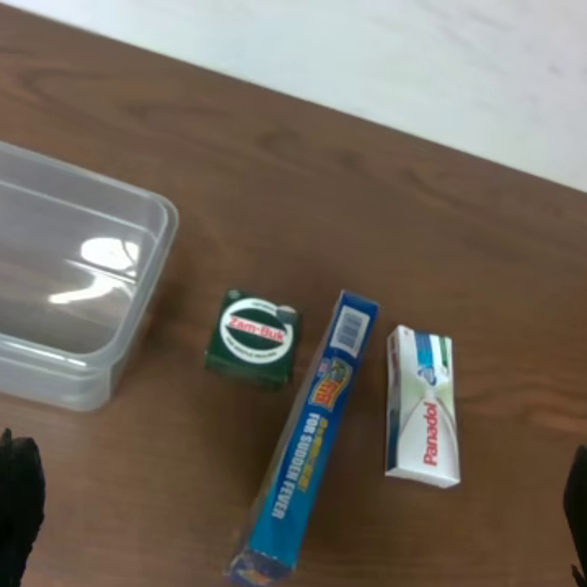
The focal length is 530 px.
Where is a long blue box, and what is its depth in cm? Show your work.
Pixel: (312, 432)
Edge pixels: (283, 434), (331, 451)
Span in the image = √((331 - 283)² + (451 - 434)²) = 51 px
Physical span ≈ 2.7 cm
Depth = focal length × physical span / span in the image = 530 × 2.7 / 51 = 28.1 cm
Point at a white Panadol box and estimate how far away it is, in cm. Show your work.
Pixel: (421, 405)
Edge pixels: (423, 481), (424, 333)
Span in the image = √((424 - 423)² + (481 - 333)²) = 148 px
Physical span ≈ 11.9 cm
Depth = focal length × physical span / span in the image = 530 × 11.9 / 148 = 42.6 cm
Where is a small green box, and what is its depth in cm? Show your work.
Pixel: (255, 336)
Edge pixels: (216, 327), (294, 351)
Span in the image = √((294 - 216)² + (351 - 327)²) = 82 px
Physical span ≈ 6.1 cm
Depth = focal length × physical span / span in the image = 530 × 6.1 / 82 = 39.4 cm
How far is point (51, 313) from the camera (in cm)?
38.5
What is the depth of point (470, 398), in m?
0.454
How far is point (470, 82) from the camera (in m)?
0.579
